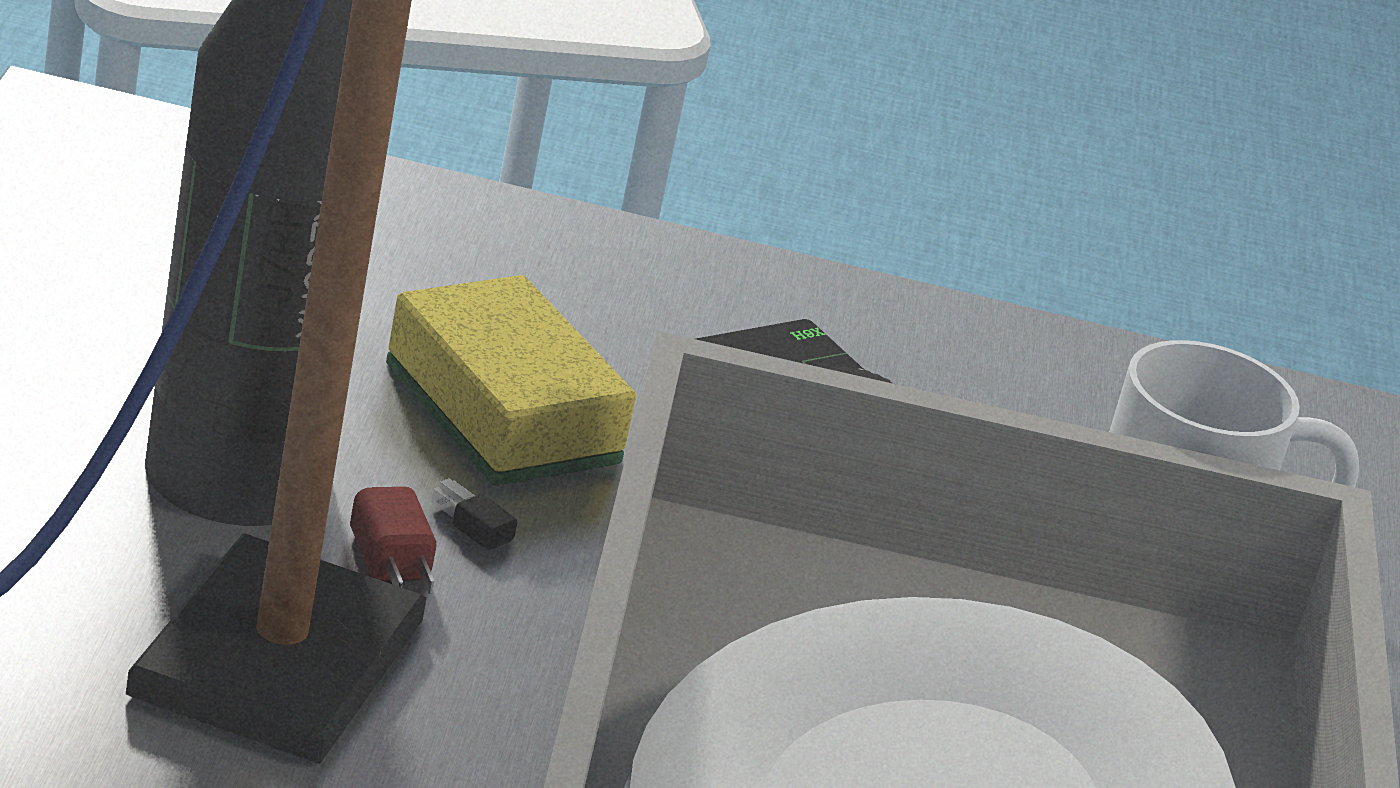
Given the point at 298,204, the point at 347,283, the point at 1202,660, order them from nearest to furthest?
the point at 347,283, the point at 298,204, the point at 1202,660

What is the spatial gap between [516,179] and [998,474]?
1.508 metres

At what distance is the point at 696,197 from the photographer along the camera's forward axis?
324.3 centimetres

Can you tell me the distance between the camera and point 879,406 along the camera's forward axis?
1.440 meters

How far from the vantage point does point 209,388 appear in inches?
54.17

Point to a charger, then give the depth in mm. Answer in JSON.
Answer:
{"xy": [394, 535], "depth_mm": 1382}

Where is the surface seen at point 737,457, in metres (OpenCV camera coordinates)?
(0.015, 0.026, 1.460)

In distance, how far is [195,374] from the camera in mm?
1376

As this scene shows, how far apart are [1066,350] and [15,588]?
1.771 feet

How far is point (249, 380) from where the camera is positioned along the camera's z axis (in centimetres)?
137.0

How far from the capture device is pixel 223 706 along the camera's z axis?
128.8 cm

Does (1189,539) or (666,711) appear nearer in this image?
(666,711)

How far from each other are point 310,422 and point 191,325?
12.0cm

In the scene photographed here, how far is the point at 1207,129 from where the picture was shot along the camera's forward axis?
3.572 meters

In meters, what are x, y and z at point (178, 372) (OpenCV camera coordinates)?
(-0.204, -0.008, 1.383)

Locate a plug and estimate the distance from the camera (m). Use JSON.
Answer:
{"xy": [475, 514], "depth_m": 1.424}

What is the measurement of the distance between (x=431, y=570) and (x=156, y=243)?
265mm

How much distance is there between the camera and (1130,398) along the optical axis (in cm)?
147.2

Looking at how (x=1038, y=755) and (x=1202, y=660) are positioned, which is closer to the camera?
(x=1038, y=755)
